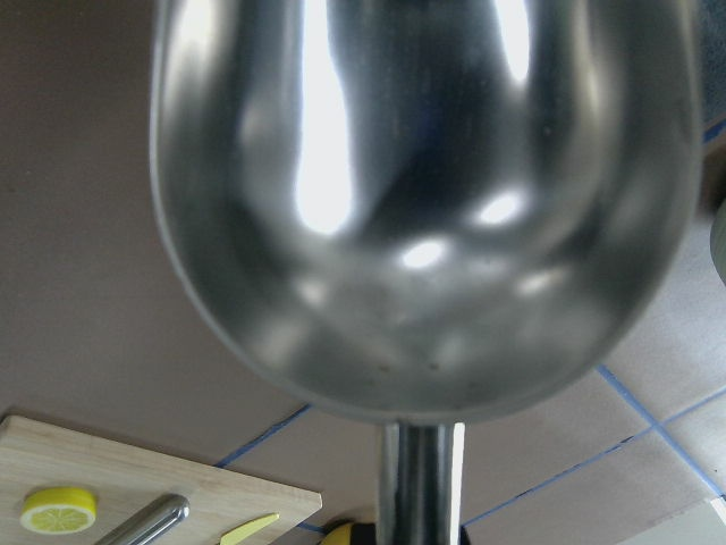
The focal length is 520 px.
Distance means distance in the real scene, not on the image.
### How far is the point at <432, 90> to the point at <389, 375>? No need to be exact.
roughly 0.06 meters

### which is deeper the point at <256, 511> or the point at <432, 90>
the point at <256, 511>

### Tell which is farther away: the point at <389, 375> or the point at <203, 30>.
the point at <203, 30>

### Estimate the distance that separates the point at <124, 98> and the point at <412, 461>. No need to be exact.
roughly 0.24 meters

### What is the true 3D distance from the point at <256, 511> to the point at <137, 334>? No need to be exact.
roughly 0.28 meters

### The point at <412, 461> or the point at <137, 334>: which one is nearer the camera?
the point at <412, 461>

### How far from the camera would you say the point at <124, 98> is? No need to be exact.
roughly 0.26 meters

